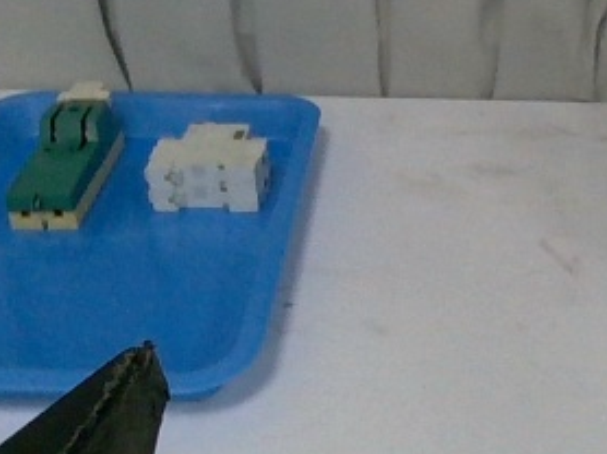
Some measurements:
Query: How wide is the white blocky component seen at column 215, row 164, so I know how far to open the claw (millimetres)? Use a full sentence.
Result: In reality, the white blocky component seen at column 215, row 164 is 80 mm wide.
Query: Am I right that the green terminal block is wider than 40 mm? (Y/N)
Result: Y
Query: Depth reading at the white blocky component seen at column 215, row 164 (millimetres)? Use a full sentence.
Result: The camera's distance to the white blocky component seen at column 215, row 164 comes out to 579 mm.
